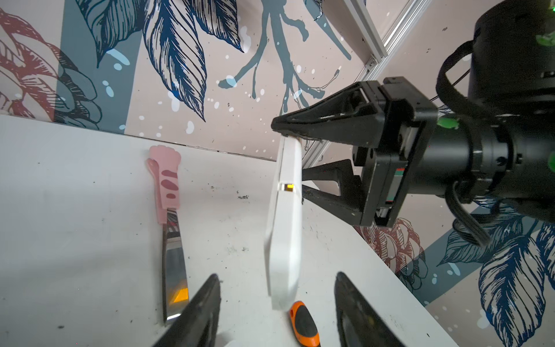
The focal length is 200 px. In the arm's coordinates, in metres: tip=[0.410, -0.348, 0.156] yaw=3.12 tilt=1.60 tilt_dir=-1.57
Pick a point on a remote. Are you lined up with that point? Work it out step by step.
Remote: at (285, 228)
Where the gripper would land, going straight down: (274, 282)
Offset right in the picture ≈ -0.008 m, ignoring height (the point only appears right of the landing spot because of the viewpoint)
Offset up in the picture ≈ 0.007 m
Picture right, in the arm's axes = (cos(yaw), sin(yaw)) = (cos(3.12), sin(3.12)) = (-1.000, 0.022)
Picture up, in the arm's axes = (-sin(yaw), cos(yaw)) = (-0.022, -1.000)
Move = offset right × picture right + offset up × picture up = -0.008 × (-1.000, 0.022) + 0.007 × (-0.022, -1.000) = (0.008, -0.007) m
Goal = tip + move = (0.410, -0.348) + (0.008, -0.007) = (0.418, -0.355) m
Length of the move = √(0.008² + (-0.007)²) = 0.011 m
Lined up (within 0.02 m)? 0.011 < 0.02, so yes
